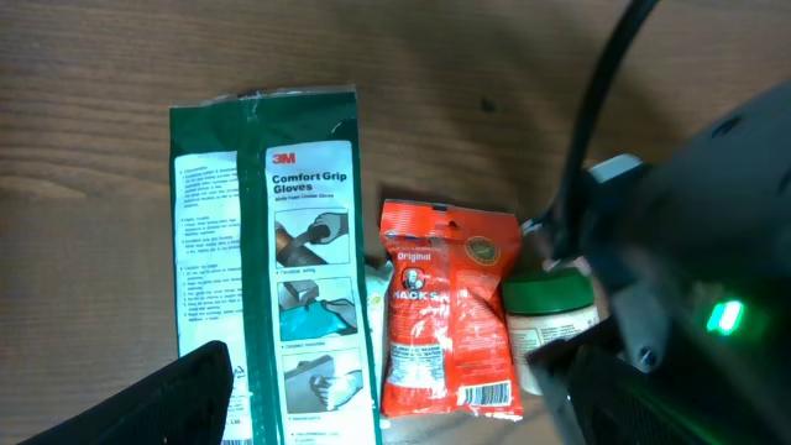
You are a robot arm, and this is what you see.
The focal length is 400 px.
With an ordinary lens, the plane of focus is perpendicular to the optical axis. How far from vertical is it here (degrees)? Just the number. 78
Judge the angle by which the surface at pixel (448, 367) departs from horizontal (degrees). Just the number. 4
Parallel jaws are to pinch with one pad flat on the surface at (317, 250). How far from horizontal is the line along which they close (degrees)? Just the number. 85
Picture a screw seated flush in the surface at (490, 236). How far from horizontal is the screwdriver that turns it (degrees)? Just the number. 66
